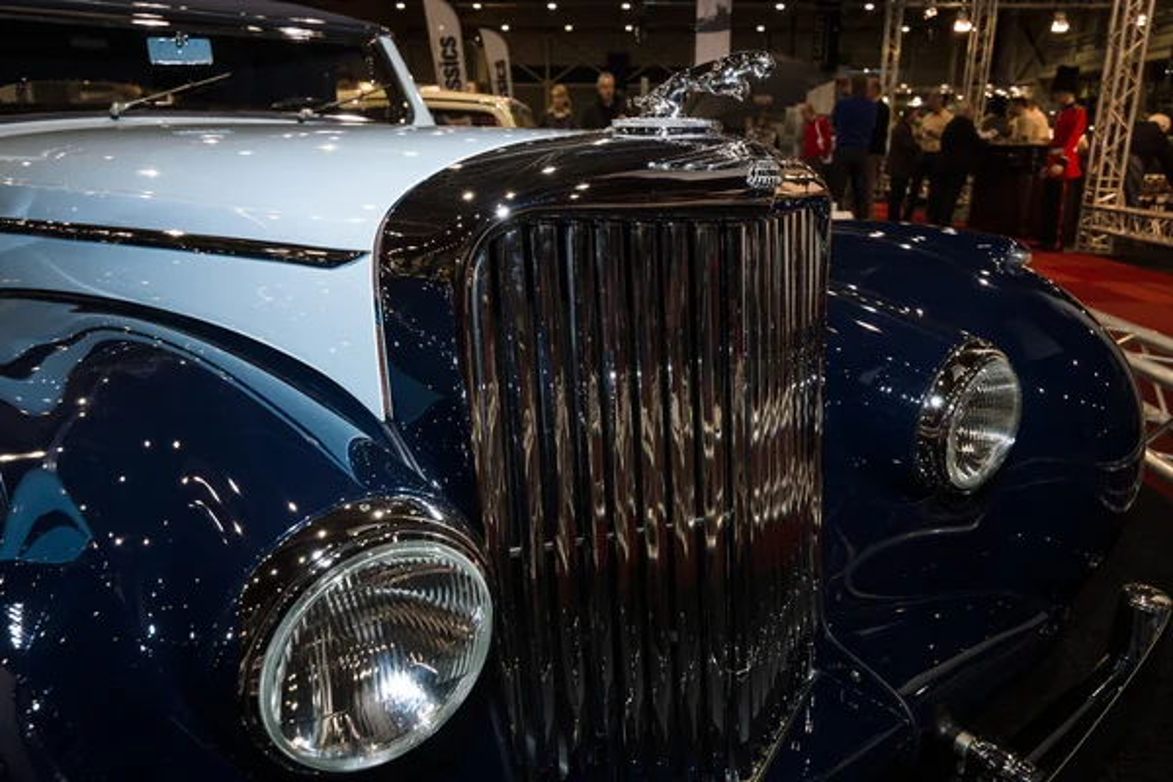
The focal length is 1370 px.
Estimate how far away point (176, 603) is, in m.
1.061
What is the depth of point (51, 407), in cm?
116.1
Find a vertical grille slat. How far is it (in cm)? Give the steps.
Pixel: (685, 485)
Opposite edges: (677, 223), (689, 775)
Size in the image = √((689 − 677)² + (775 − 223)²) = 552 px
Real size ≈ 52.7 cm
Depth = focal length × real size ÷ size in the image = 1370 × 52.7 ÷ 552 = 130.8 cm
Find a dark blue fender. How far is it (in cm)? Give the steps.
Pixel: (996, 536)
Opposite edges: (960, 235), (964, 704)
Size in the image = √((964 − 960)² + (704 − 235)²) = 469 px
Real size ≈ 55.7 cm
Depth = focal length × real size ÷ size in the image = 1370 × 55.7 ÷ 469 = 162.7 cm
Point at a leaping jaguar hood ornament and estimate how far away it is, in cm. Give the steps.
Pixel: (691, 83)
Opposite edges: (616, 131), (771, 55)
Size in the image = √((771 − 616)² + (131 − 55)²) = 173 px
Real size ≈ 19.0 cm
Depth = focal length × real size ÷ size in the image = 1370 × 19.0 ÷ 173 = 150.5 cm
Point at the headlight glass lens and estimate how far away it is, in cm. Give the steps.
Pixel: (376, 655)
Opposite edges: (278, 747), (474, 565)
Size in the image = √((474 − 278)² + (747 − 565)²) = 267 px
Real size ≈ 21.2 cm
Depth = focal length × real size ÷ size in the image = 1370 × 21.2 ÷ 267 = 108.8 cm
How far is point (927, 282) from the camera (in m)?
1.803
